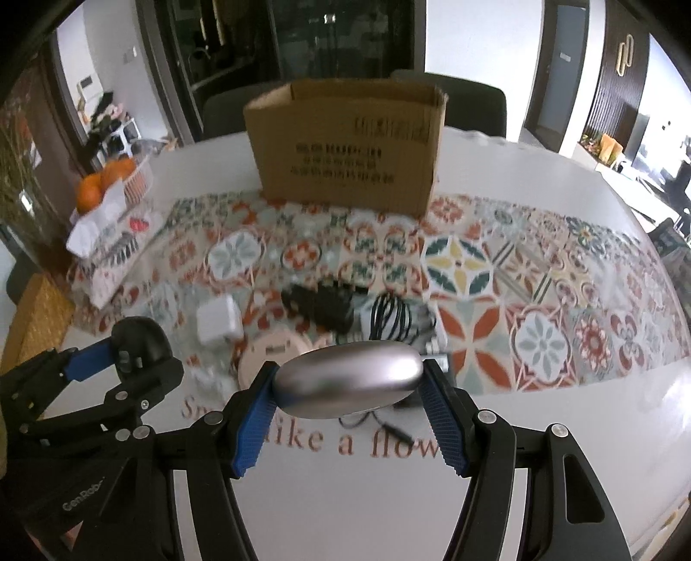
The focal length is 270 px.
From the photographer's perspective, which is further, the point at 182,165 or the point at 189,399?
the point at 182,165

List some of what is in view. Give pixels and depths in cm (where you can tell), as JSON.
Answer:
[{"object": "silver oval case", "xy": [349, 379], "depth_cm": 9.4}, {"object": "coiled black cable", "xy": [391, 317]}, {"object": "white charger", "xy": [218, 320], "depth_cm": 23.4}, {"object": "pink round gadget", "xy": [276, 351], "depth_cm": 20.7}]

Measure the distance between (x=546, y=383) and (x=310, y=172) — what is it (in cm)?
36.4

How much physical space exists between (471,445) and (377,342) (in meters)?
0.054

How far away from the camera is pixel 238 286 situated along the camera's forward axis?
289 mm

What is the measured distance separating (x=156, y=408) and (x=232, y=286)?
16.9 cm

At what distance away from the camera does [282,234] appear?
32.9 cm

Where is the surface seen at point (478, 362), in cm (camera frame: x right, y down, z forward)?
(12.2, 6.2, 22.5)

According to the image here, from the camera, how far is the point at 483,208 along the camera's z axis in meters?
0.343

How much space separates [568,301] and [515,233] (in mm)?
121

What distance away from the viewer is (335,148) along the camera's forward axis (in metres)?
0.269

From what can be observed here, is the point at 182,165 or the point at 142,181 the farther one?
the point at 182,165

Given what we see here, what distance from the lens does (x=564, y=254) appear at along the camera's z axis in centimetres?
29.0

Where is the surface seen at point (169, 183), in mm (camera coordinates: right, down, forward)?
(-409, -259, 464)

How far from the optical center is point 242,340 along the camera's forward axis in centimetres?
25.2

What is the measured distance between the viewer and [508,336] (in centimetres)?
23.6

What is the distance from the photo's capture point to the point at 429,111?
20.4cm

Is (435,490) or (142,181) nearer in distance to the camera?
(435,490)
